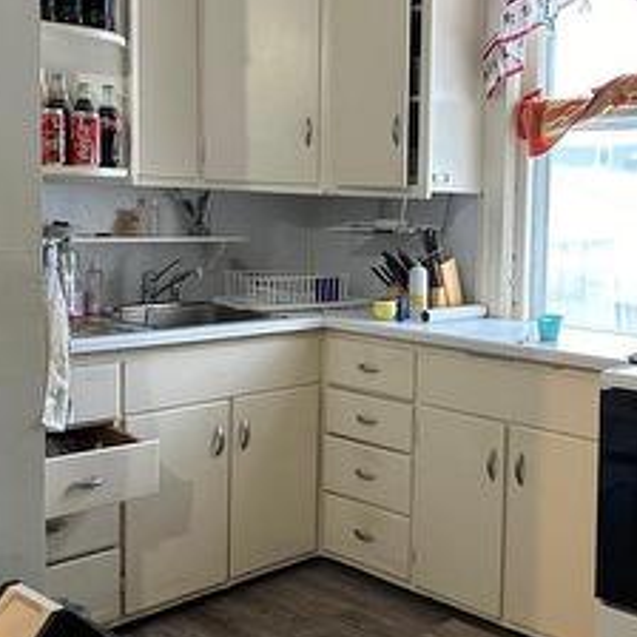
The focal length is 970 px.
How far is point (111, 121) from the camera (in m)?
2.766
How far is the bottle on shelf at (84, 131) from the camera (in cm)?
264.8
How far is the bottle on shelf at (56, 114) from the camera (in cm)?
260.0
